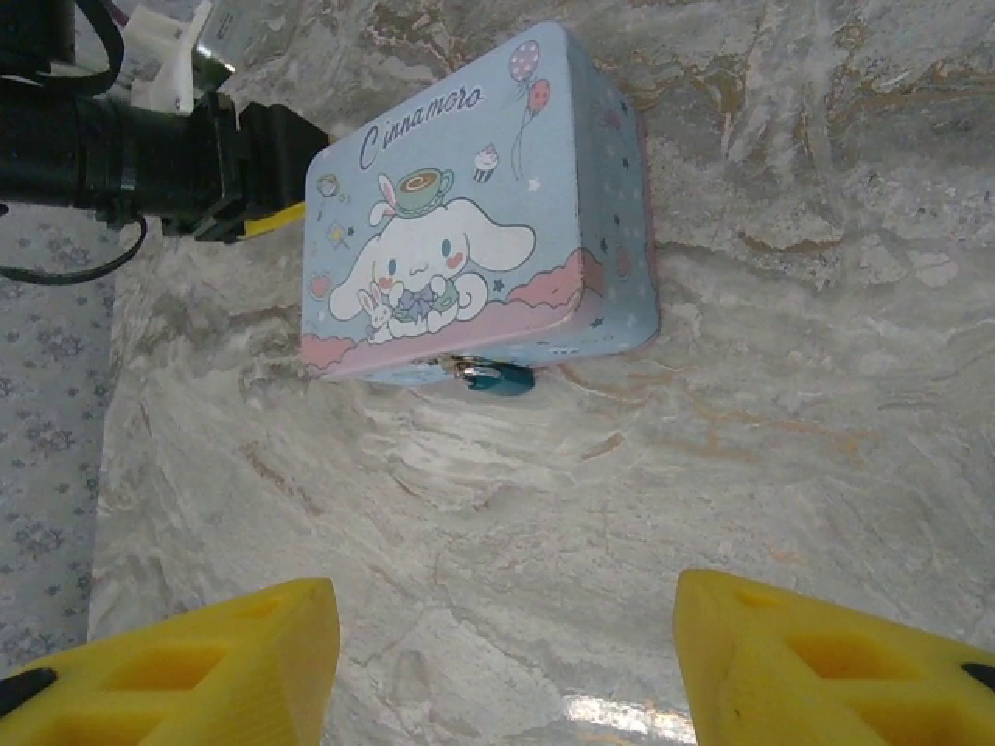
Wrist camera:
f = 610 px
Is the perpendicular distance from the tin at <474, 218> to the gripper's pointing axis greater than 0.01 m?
Yes.
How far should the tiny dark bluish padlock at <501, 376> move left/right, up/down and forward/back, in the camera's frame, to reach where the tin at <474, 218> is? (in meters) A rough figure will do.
0.01 m left, 0.07 m up, 0.04 m back.
